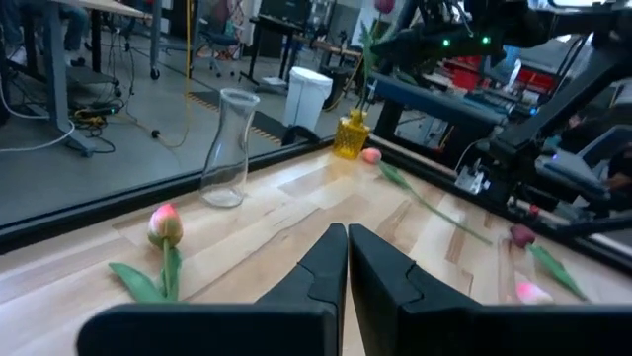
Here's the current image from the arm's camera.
Q1. Camera-to-surface at [484, 98] range? In metres, please.
A1. 1.072 meters.

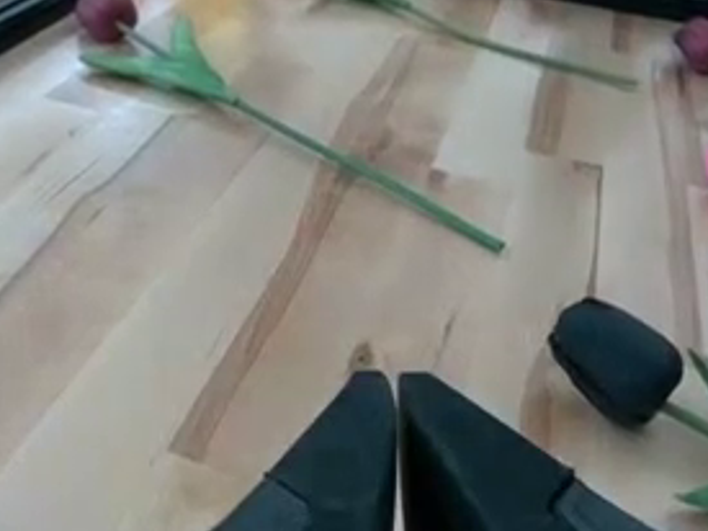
Q2. Camera-to-surface at [248, 158] range? In metres, please.
A2. 0.424 meters.

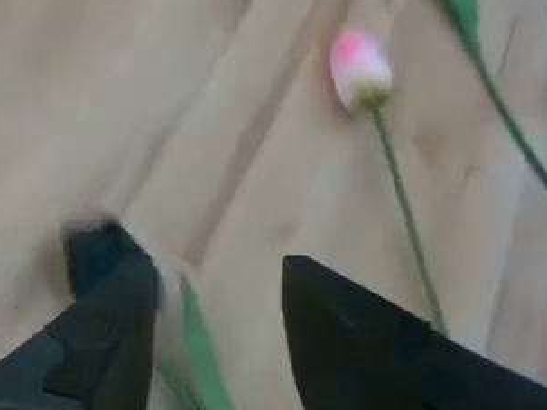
Q3. Camera-to-surface at [73, 105] range? In metres, please.
A3. 0.249 meters.

